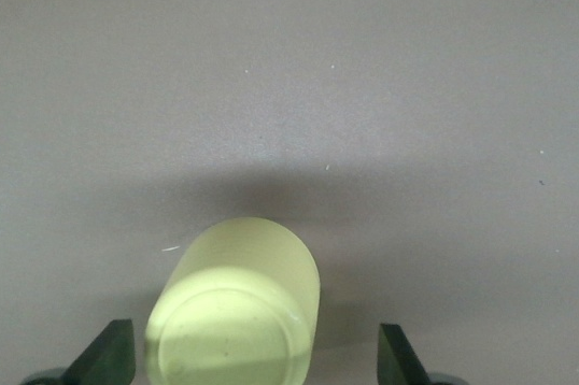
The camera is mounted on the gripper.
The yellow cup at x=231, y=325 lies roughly 2.8 cm from the fingertips.
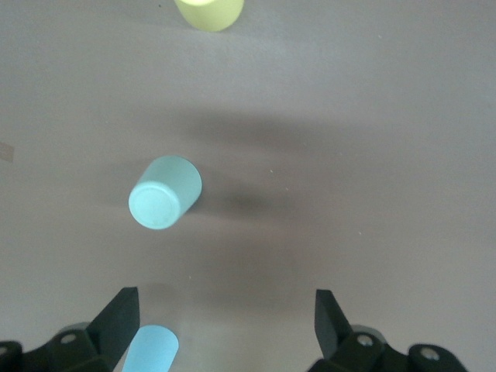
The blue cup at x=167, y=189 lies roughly 17.8 cm from the fingertips.
